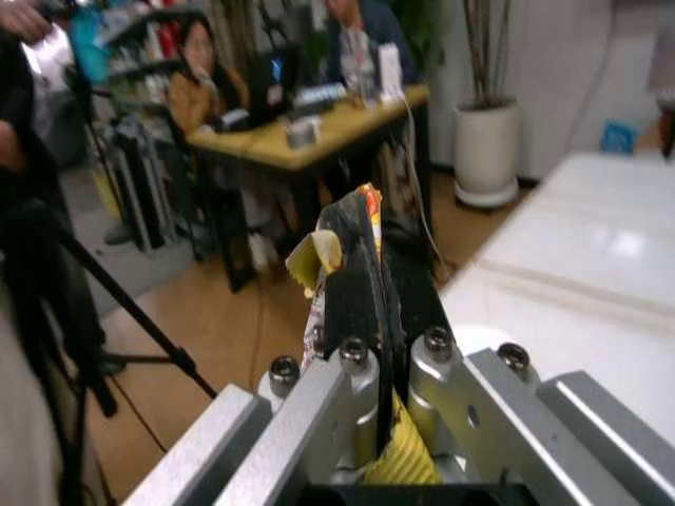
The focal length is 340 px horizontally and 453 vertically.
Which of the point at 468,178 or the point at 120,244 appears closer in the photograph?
the point at 468,178

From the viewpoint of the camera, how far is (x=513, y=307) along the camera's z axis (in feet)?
1.301

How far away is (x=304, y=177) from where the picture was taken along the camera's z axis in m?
1.155

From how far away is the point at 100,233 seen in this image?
122.21 inches

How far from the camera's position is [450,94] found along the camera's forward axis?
2578mm

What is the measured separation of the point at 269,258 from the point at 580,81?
6.408 ft

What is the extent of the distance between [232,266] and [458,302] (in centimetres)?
179.3

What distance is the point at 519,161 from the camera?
92.01 inches

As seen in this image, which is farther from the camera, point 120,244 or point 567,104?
point 120,244

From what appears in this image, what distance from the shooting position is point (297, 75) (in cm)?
167.5

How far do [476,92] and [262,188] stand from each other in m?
1.408

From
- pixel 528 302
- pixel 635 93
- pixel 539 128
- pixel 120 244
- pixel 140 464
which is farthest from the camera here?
pixel 120 244

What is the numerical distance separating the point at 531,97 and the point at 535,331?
7.360 ft

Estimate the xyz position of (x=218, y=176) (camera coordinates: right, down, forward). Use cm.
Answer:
(-68.1, -34.8, 199.8)

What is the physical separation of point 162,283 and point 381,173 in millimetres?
1576

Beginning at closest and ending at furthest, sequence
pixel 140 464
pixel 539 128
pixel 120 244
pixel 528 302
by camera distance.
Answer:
pixel 528 302 → pixel 140 464 → pixel 539 128 → pixel 120 244

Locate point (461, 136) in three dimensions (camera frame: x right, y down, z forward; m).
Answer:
(0.780, -0.554, 2.111)

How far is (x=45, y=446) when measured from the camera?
2.032 ft

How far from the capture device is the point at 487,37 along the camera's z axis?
202.1 centimetres

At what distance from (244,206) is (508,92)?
1.810 m

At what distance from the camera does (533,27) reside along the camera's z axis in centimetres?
206.0

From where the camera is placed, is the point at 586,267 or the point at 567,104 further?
the point at 567,104

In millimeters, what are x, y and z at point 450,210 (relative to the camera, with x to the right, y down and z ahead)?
(785, -232, 2322)
